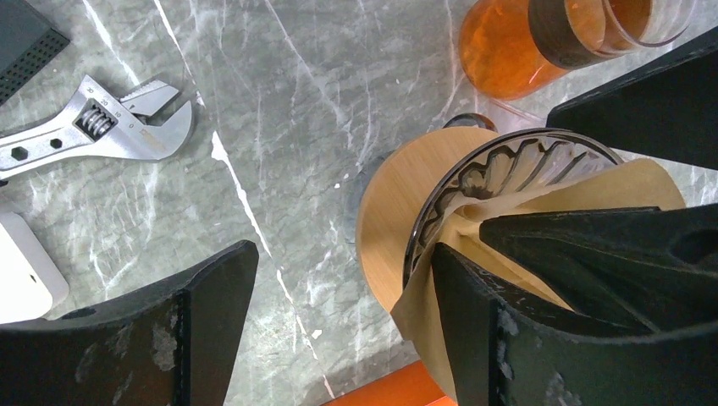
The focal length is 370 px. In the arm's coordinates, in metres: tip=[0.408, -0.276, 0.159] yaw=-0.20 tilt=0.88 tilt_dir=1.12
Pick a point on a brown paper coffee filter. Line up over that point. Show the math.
Brown paper coffee filter: pixel (634, 185)
Going straight down, the gripper lands at: (297, 219)
Error right in the picture ≈ 0.089 m
Error up in the picture ≈ 0.026 m
Picture right, in the arm's axes = (cos(yaw), sin(yaw)) = (cos(-0.20), sin(-0.20)) = (0.980, -0.199)
Picture up, in the arm's axes = (-sin(yaw), cos(yaw)) = (0.199, 0.980)
Move = error right * picture right + error up * picture up = 0.089 * (0.980, -0.199) + 0.026 * (0.199, 0.980) = (0.092, 0.008) m
New position = tip + move = (0.408, -0.276) + (0.092, 0.008) = (0.500, -0.268) m
Length of the move = sqrt(0.092^2 + 0.008^2) = 0.092 m
Lined up before the move (within 0.02 m)? 0.092 >= 0.02, so no
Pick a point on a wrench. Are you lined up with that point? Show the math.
Wrench: pixel (98, 128)
Going straight down, the gripper lands at: (297, 219)
Error right in the picture ≈ -0.130 m
Error up in the picture ≈ 0.060 m
Picture right, in the arm's axes = (cos(yaw), sin(yaw)) = (cos(-0.20), sin(-0.20)) = (0.980, -0.199)
Picture up, in the arm's axes = (-sin(yaw), cos(yaw)) = (0.199, 0.980)
Move = error right * picture right + error up * picture up = -0.130 * (0.980, -0.199) + 0.060 * (0.199, 0.980) = (-0.115, 0.085) m
New position = tip + move = (0.408, -0.276) + (-0.115, 0.085) = (0.293, -0.191) m
Length of the move = sqrt((-0.115)^2 + 0.085^2) = 0.143 m
Lined up (within 0.02 m)? 0.143 >= 0.02, so no
